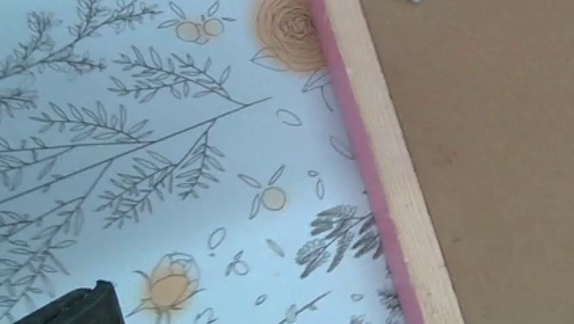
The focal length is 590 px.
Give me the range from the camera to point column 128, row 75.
Roughly 23.9 centimetres.

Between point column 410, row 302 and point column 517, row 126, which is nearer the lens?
Point column 410, row 302 is nearer the lens.

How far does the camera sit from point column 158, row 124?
23.5 centimetres.

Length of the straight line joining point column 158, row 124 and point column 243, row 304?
I get 7.5 centimetres.

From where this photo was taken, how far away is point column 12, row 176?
Its depth is about 22.3 centimetres.

